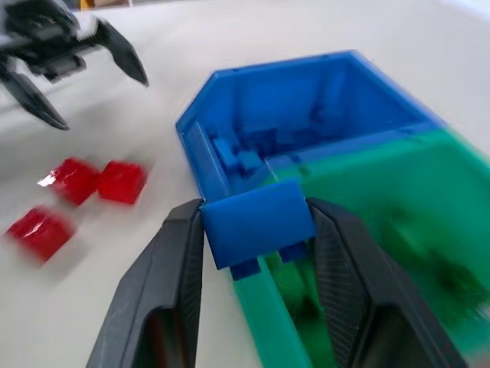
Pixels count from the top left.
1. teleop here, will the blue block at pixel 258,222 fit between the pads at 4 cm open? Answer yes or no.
Yes
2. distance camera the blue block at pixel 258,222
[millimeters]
92
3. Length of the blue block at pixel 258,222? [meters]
0.032
